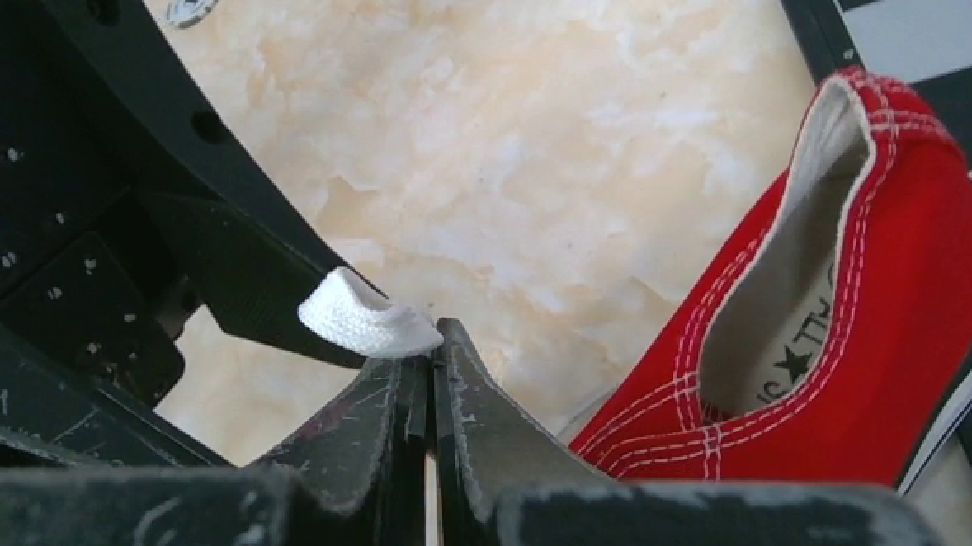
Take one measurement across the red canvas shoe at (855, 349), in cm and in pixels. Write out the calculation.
Real size ≈ 6.9 cm
Edge pixels: (719, 254), (958, 422)
Size in the image = √((958 - 719)² + (422 - 254)²) = 292 px
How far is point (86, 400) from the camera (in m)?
0.118
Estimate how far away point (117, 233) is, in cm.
15.9
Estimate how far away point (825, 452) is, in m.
0.149
